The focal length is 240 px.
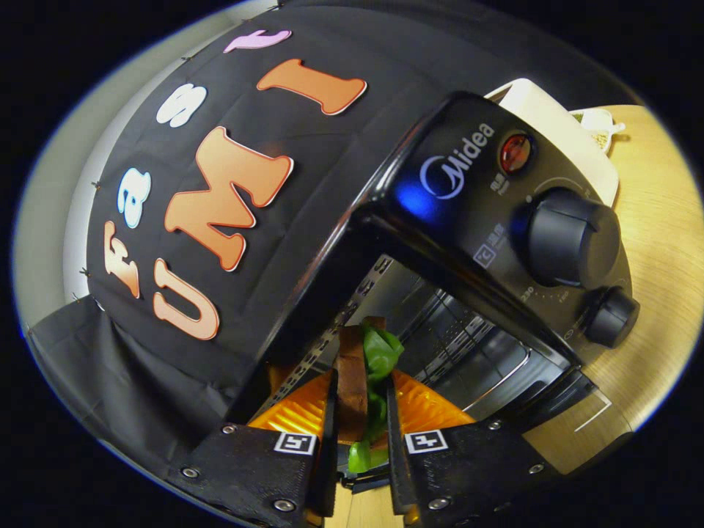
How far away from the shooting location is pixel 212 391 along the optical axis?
0.685 m

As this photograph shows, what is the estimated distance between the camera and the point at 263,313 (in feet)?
2.003

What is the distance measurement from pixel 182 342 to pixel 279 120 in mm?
862

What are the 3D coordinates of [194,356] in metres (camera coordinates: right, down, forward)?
(-0.584, 0.378, 0.683)

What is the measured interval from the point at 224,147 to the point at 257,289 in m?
0.439

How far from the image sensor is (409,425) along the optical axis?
0.075 metres

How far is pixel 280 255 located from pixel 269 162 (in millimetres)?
258

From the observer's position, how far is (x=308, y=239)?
0.544 meters

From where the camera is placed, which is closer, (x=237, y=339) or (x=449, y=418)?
(x=449, y=418)

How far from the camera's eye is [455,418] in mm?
75

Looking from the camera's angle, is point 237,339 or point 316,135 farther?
point 237,339

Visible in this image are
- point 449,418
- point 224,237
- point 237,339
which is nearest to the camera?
point 449,418

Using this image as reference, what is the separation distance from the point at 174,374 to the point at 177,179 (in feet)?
2.642

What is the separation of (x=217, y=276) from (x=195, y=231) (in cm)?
15.5

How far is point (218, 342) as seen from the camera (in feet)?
2.158

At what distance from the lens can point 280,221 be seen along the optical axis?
534 mm

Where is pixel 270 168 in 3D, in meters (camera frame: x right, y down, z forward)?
(-0.190, -0.256, 0.496)

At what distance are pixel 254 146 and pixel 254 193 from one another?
0.140 meters

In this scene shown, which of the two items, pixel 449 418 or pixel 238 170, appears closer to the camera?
pixel 449 418

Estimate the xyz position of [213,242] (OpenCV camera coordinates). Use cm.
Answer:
(-36.5, -6.9, 55.6)

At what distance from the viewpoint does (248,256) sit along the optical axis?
0.563 metres

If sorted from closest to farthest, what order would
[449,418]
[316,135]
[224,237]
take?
[449,418] < [316,135] < [224,237]

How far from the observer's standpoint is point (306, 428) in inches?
2.93
